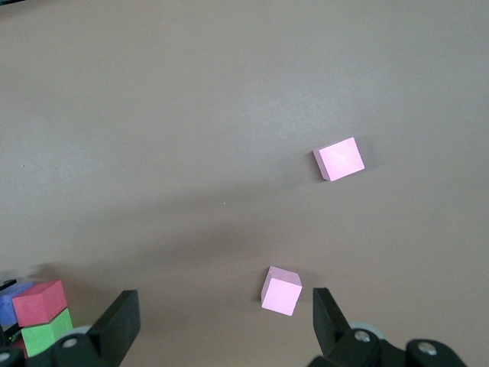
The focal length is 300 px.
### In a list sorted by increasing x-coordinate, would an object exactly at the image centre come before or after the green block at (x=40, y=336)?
After.

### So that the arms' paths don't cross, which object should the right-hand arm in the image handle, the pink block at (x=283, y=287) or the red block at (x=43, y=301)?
The pink block.

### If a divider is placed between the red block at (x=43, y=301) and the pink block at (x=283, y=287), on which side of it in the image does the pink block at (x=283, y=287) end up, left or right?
Right.

